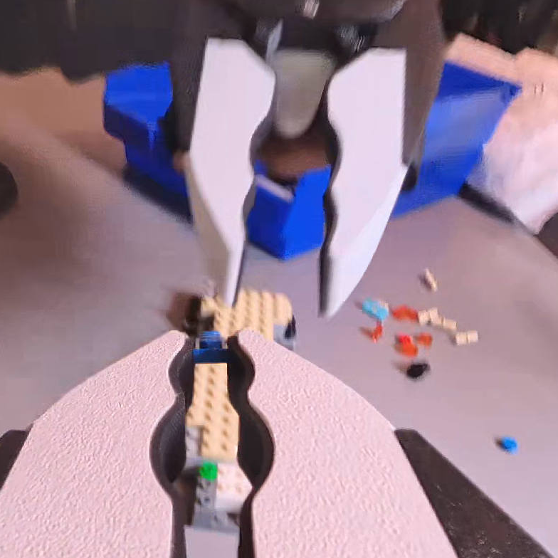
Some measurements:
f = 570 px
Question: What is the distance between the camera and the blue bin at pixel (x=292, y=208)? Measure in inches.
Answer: Roughly 15.0 in from the viewpoint.

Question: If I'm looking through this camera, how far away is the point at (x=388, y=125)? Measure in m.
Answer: Somewhere near 0.218 m.

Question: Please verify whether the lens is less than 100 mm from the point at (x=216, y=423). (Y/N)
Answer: N

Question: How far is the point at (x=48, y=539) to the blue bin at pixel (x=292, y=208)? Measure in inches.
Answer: My estimate is 12.7 in.

